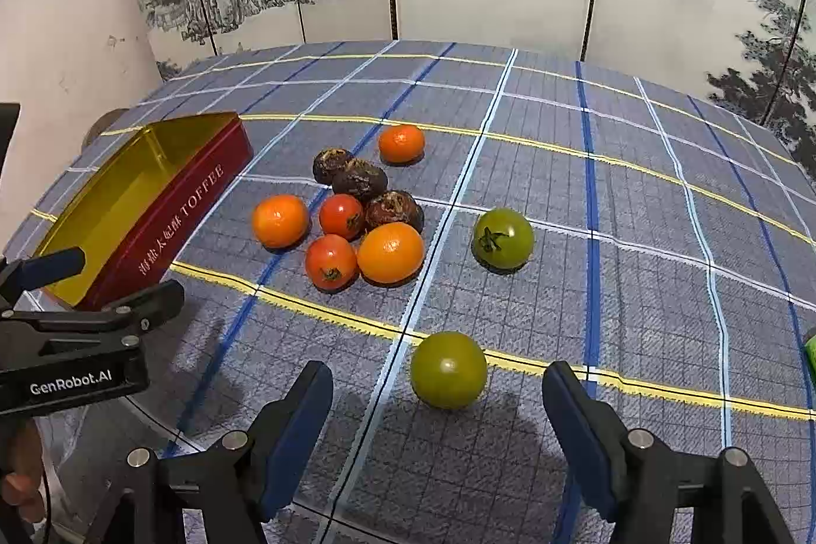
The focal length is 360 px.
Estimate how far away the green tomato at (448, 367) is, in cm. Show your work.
Actual size ≈ 3.7 cm
Endpoints: (448, 331), (448, 410)
Size in pixels = 410 − 331 = 79 px
Distance = focal length × actual size / size in pixels = 360 × 3.7 / 79 = 16.9 cm
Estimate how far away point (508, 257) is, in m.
0.207
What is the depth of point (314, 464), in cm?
15.3
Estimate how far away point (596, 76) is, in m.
0.451
